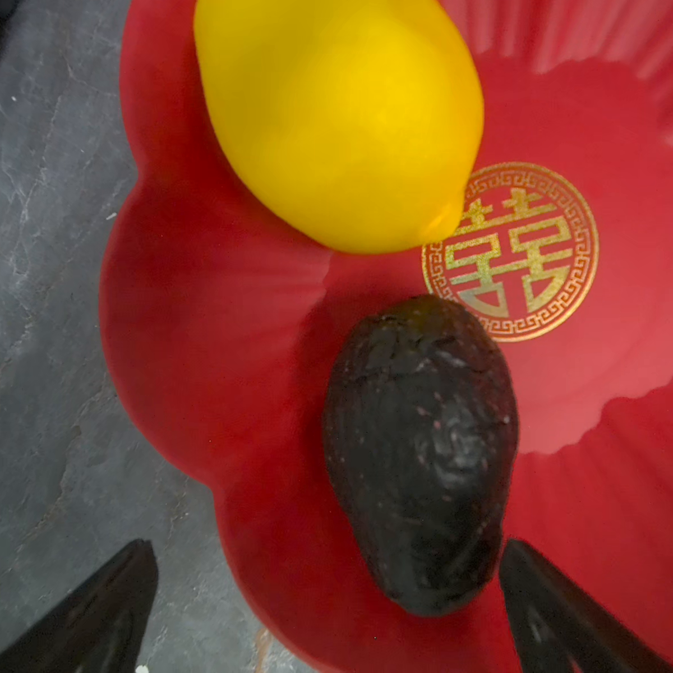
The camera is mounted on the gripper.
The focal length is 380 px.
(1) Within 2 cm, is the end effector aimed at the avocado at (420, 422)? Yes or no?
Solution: No.
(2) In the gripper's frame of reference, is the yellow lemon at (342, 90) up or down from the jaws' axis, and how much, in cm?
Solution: 10 cm up.
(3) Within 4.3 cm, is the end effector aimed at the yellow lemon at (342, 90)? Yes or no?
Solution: No.
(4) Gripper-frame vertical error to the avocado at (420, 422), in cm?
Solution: 3 cm up.
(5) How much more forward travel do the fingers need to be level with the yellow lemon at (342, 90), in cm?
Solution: 4 cm.
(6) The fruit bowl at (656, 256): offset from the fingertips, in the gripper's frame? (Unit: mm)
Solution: 111 mm to the right, 54 mm up, 64 mm forward.
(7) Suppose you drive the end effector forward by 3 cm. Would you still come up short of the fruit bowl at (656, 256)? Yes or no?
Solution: Yes.
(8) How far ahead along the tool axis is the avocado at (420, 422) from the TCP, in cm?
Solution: 1 cm.
